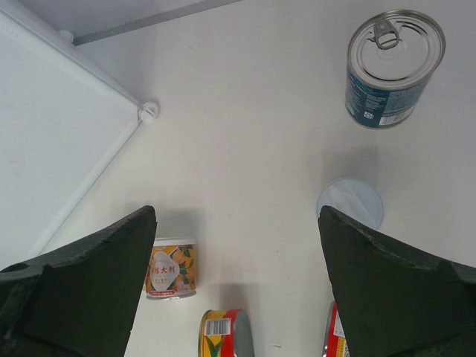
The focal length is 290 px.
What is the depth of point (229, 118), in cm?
44.6
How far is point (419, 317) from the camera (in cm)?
6.5
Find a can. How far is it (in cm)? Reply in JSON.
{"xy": [396, 52], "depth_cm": 28.3}
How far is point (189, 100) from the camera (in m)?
0.477
